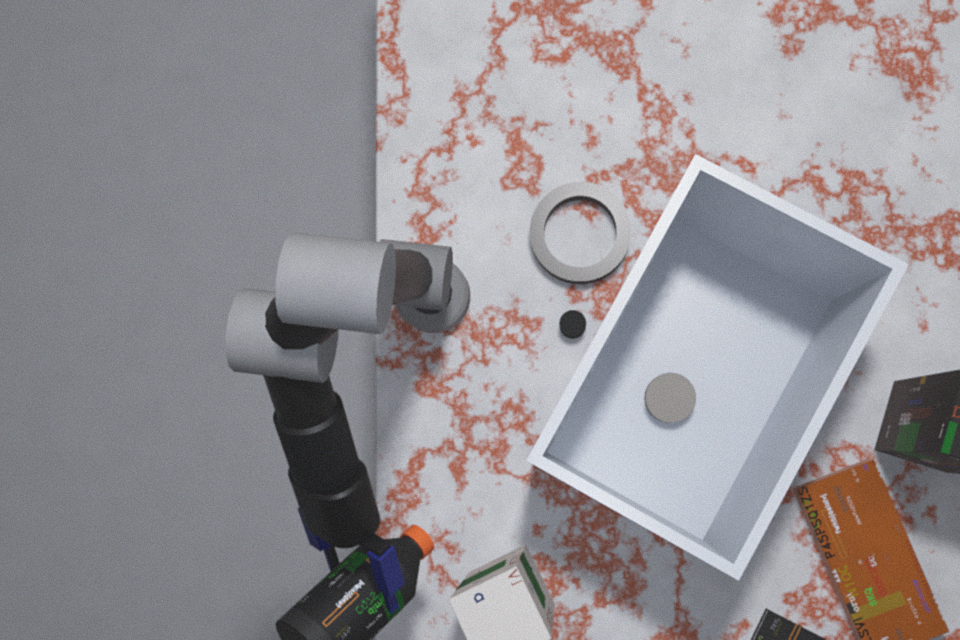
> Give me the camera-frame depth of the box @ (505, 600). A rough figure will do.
94 centimetres
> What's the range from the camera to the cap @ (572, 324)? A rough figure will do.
113 centimetres
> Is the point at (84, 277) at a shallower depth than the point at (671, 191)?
no
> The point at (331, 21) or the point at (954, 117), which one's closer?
the point at (954, 117)
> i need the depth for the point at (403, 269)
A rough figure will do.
83 centimetres
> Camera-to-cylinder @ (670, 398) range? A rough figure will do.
112 centimetres
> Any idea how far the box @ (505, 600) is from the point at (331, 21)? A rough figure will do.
125 centimetres
